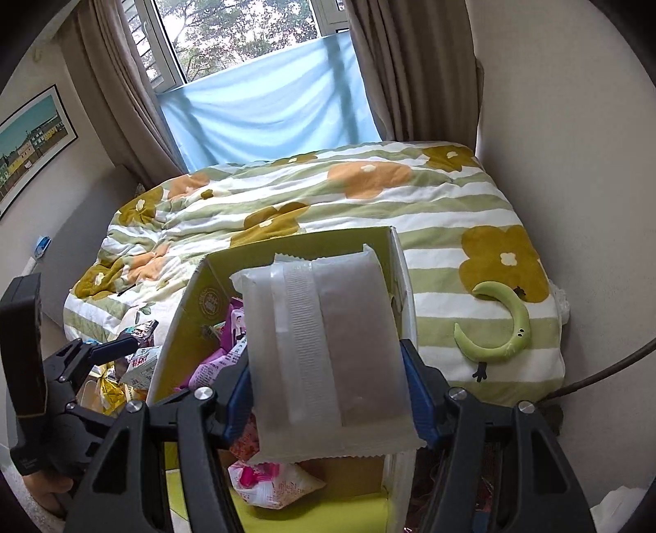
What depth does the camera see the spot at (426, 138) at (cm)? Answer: Roughly 108.9 cm
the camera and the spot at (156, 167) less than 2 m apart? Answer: Yep
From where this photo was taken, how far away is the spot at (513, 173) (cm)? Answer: Roughly 75.2 cm
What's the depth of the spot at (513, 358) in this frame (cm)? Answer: Roughly 39.0 cm
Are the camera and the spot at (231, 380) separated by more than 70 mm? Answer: Yep
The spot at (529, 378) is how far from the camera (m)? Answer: Roughly 0.365 m
